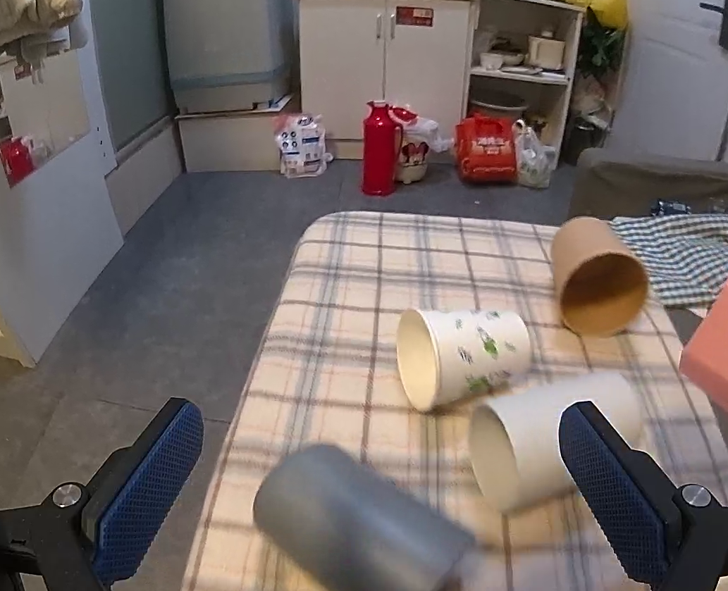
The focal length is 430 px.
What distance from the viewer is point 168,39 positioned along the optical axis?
57.68 inches

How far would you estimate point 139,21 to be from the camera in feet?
4.255

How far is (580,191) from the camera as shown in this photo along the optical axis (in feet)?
3.093

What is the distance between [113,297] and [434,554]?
129.7 cm

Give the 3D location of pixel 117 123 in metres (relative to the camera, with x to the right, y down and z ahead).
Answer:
(-0.919, -0.623, 1.324)

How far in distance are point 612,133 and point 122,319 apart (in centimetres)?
226.4

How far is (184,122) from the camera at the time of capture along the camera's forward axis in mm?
1712

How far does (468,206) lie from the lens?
158.0cm

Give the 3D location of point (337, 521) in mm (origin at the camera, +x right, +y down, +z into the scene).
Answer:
(-13, 105, 182)

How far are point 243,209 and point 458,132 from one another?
37.06 inches

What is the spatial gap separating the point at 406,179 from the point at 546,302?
1.381 meters

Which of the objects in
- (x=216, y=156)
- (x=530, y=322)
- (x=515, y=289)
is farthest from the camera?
(x=216, y=156)

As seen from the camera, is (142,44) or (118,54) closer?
(118,54)

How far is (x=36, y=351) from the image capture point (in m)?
0.962

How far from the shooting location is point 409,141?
61.96 inches

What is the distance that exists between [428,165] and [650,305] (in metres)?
1.589

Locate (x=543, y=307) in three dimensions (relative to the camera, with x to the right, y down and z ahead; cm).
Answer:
(17.2, 1.2, 39.1)

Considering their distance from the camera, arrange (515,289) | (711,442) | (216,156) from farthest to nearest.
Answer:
(216,156)
(515,289)
(711,442)

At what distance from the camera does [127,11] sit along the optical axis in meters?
1.198

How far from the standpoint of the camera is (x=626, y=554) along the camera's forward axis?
6.5 centimetres

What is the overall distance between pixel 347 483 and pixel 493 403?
95 millimetres

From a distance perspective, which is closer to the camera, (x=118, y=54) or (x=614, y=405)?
(x=614, y=405)

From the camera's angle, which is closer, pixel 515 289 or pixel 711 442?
pixel 711 442
